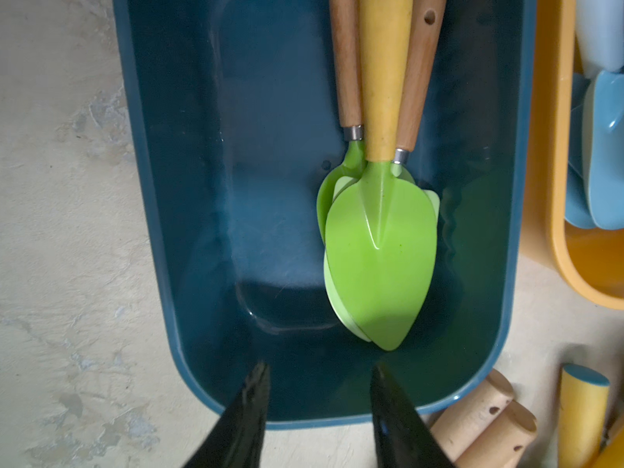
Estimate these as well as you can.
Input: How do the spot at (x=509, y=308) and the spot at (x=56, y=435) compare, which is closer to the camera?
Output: The spot at (x=509, y=308).
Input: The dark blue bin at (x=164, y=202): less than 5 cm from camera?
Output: No.
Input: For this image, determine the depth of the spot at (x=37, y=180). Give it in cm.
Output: 17.3 cm.
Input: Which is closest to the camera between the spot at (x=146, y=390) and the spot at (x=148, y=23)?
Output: The spot at (x=148, y=23).
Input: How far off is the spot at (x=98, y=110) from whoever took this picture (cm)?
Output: 16.6 cm.
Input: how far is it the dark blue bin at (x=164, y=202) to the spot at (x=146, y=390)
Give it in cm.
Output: 16.0 cm.
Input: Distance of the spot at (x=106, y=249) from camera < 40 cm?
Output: Yes.
